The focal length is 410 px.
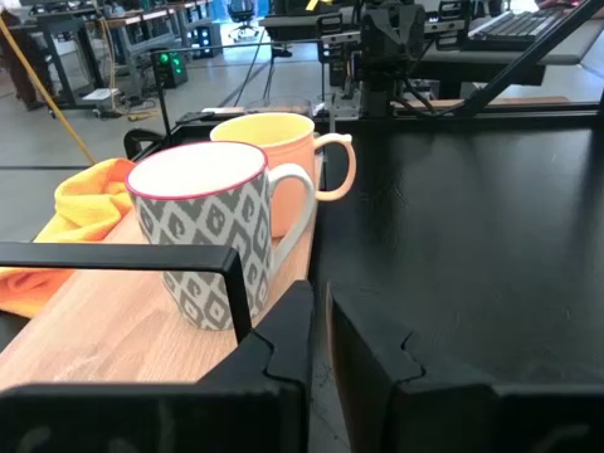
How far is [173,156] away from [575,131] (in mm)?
568

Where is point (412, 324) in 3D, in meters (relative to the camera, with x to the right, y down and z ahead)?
(0.080, 0.071, 0.300)

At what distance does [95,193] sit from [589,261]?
45.5 centimetres

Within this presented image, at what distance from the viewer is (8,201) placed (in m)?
2.21

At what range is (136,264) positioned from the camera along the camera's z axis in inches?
4.23

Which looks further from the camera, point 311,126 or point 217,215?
point 311,126

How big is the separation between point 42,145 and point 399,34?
3231 millimetres

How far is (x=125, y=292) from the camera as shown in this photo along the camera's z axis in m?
0.29

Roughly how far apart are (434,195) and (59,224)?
39.1cm

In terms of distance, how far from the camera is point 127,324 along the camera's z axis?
0.27 meters

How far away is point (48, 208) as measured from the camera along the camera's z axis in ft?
6.90

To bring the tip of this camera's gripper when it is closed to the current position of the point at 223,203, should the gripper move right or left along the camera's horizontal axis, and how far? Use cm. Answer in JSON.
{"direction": "left", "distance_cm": 4.5}

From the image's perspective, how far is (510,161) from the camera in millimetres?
510

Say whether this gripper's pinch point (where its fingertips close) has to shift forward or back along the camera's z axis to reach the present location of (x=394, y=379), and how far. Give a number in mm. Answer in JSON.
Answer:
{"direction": "back", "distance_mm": 50}

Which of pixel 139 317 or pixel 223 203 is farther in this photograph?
pixel 139 317

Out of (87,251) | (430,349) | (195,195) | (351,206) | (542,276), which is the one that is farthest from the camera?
(351,206)

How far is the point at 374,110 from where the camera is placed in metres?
0.66

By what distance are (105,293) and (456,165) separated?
420mm

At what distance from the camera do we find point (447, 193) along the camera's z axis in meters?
0.46

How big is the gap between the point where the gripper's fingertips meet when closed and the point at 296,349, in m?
0.04

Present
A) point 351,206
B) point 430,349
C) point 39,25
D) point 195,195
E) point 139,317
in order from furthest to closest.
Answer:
point 39,25
point 351,206
point 139,317
point 195,195
point 430,349

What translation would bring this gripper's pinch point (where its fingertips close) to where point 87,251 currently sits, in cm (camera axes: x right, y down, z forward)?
(-6.7, -1.3, 0.5)

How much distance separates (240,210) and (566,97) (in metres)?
0.75

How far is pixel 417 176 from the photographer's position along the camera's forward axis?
0.49m

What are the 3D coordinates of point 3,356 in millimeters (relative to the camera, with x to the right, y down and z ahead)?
(-190, 83, 247)

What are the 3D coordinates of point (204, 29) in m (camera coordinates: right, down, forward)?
(-1.102, -2.218, 4.549)

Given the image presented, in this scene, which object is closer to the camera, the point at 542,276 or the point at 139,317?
the point at 139,317
